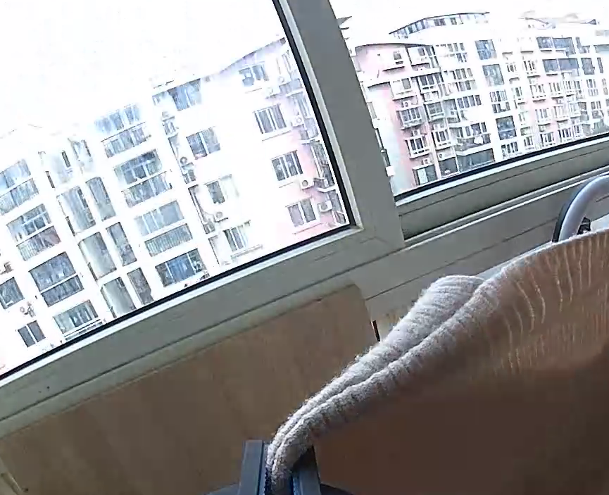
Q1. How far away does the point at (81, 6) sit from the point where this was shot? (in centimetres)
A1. 45 cm

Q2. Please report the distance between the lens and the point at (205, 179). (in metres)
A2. 0.55 m

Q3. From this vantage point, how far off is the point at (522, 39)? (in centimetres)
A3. 68 cm

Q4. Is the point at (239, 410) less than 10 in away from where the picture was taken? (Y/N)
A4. N

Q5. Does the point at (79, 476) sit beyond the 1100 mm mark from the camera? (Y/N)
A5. N

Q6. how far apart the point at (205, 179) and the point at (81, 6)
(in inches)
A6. 12 in

